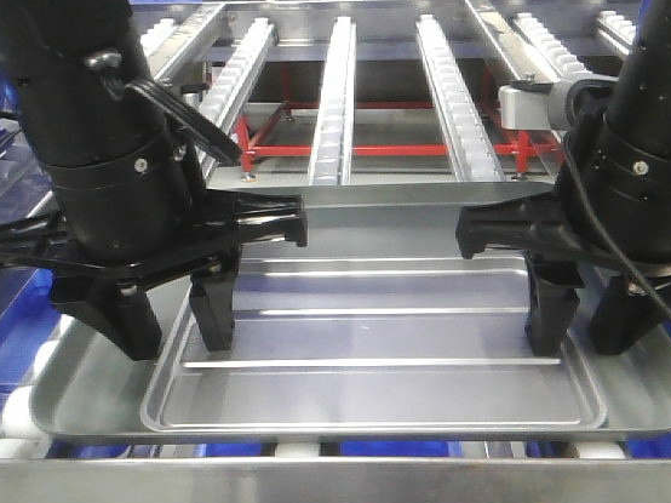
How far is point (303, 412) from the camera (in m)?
0.31
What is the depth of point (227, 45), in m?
1.11
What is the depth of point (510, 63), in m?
0.75
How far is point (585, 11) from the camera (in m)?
1.09
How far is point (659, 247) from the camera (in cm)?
27.0
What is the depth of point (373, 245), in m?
0.45
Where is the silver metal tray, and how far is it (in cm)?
(313, 343), 35.6 cm
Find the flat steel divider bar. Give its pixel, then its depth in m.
(529, 63), 0.745 m
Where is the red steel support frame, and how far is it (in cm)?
(509, 131), 33.3 cm
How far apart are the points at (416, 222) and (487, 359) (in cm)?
15.9
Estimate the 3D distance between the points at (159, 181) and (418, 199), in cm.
27.0
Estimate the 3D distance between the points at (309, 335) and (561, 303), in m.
0.15
